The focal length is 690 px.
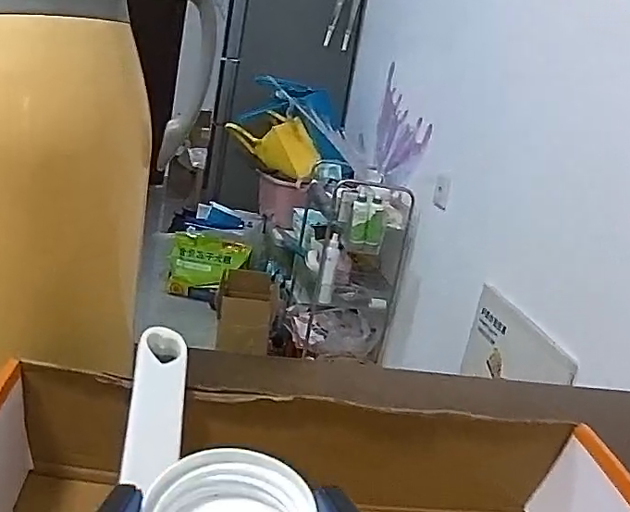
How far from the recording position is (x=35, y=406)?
13.43 inches

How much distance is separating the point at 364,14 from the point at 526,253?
180.9 centimetres

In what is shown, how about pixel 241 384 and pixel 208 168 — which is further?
pixel 208 168

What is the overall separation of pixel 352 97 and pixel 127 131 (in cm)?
260.7

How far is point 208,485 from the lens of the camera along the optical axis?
5.81 inches

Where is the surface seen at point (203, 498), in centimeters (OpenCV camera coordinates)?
(-2.4, 5.4, 14.6)

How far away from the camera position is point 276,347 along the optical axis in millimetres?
2310

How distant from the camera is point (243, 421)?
1.182 ft

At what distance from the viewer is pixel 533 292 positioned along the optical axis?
138.7cm

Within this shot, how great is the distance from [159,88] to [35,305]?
14.075ft

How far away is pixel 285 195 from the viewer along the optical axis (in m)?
2.619

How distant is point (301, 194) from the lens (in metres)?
2.556

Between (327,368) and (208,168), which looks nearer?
(327,368)

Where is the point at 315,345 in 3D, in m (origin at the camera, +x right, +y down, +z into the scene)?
(0.001, 0.284, 2.190)

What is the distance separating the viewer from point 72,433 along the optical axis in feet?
1.145

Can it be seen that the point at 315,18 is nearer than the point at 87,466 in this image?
No

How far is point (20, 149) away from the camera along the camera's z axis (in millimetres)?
366

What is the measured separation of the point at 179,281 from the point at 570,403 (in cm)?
228.4

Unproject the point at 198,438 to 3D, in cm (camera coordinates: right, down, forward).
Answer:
(-6.2, 9.8, 35.9)

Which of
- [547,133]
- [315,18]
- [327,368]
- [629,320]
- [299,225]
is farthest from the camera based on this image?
[315,18]

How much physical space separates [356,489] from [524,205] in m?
1.195

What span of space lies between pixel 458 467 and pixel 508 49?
1.421 m

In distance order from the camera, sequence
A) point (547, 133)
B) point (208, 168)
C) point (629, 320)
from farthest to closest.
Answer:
point (208, 168), point (547, 133), point (629, 320)
